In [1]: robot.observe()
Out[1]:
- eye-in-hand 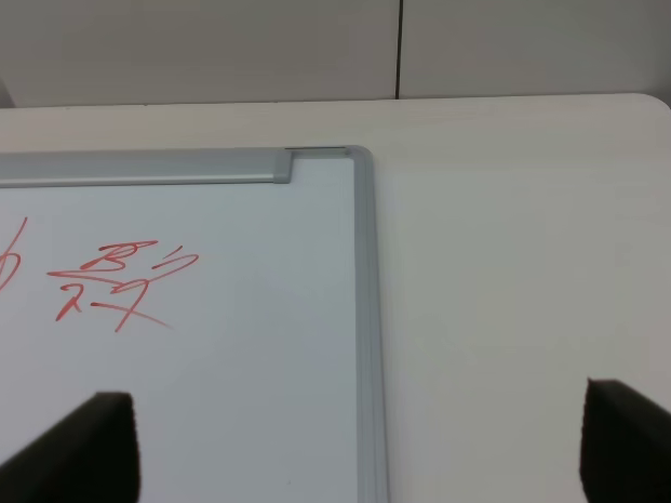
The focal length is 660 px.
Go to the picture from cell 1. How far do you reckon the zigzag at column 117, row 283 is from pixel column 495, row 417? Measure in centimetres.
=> 29.3
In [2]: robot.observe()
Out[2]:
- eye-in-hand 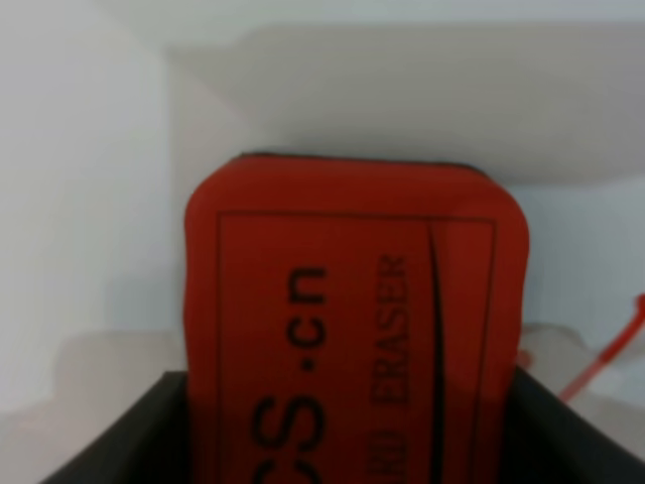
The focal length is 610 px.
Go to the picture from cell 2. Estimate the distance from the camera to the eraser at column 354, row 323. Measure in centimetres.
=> 11.3
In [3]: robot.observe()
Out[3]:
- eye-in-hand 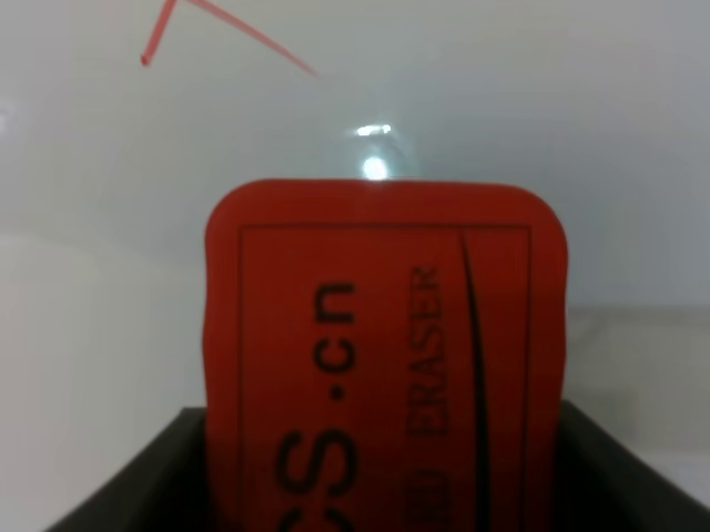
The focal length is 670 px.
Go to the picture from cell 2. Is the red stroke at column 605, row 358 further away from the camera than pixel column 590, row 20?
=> yes
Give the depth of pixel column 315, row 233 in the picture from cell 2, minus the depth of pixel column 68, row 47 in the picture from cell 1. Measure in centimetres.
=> -51.9
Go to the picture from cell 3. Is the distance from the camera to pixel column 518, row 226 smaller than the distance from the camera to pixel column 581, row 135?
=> yes
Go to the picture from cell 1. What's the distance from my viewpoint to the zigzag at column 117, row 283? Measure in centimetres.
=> 50.6
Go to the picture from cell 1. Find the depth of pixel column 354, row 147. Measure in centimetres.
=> 61.0
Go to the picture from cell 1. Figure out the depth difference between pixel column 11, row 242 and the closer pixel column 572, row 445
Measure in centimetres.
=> 12.6
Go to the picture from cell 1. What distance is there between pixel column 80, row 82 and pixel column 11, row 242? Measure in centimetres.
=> 20.1
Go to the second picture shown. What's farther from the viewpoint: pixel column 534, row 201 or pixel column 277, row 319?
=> pixel column 534, row 201
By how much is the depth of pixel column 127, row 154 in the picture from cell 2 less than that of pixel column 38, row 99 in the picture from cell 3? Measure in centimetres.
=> 5.4
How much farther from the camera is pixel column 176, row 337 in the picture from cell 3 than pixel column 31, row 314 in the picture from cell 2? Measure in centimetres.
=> 4.3
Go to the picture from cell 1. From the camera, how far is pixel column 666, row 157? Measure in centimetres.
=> 60.0
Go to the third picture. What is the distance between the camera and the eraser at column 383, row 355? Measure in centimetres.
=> 11.2
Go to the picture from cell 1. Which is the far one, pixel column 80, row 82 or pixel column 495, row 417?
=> pixel column 80, row 82
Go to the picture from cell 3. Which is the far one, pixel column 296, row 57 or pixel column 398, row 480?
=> pixel column 296, row 57
